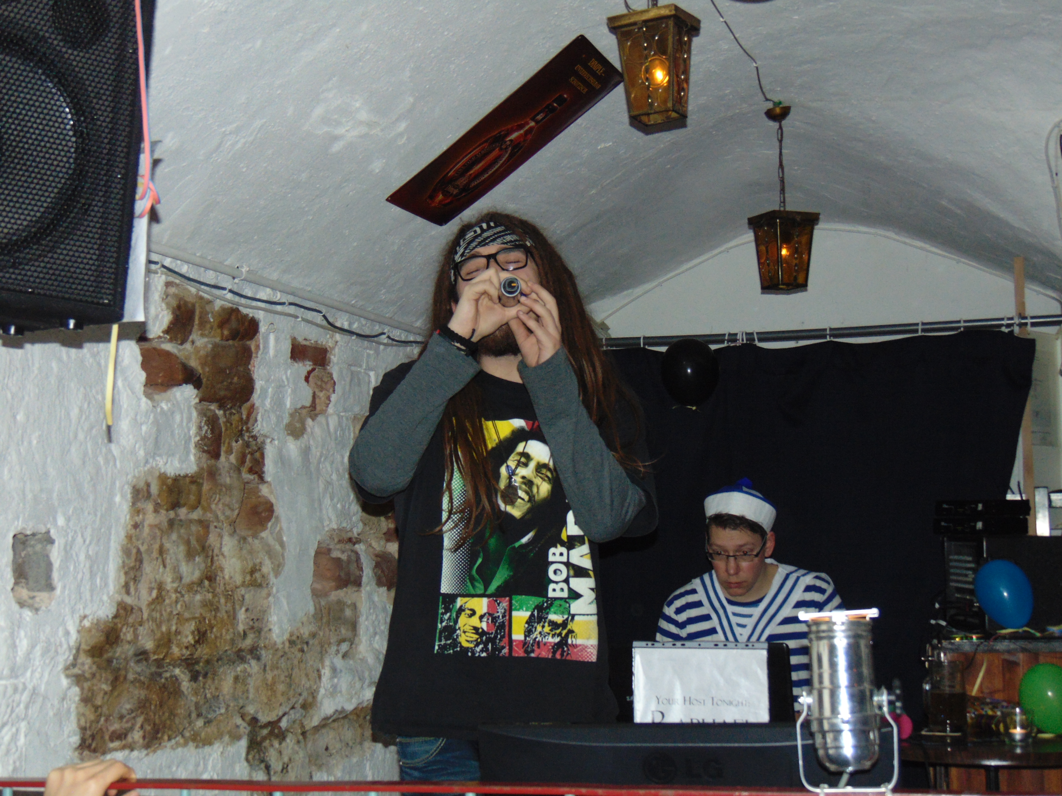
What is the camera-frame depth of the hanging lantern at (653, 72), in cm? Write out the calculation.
Opposite edges: (654, 6), (654, 125)
Real size parallel to the image plane: about 23.8 cm
Size in pixels = 125 - 6 = 119 px
Focal length: about 1840 px
Distance from the camera = focal length * real size / size in pixels = 1840 * 23.8 / 119 = 368.0 cm
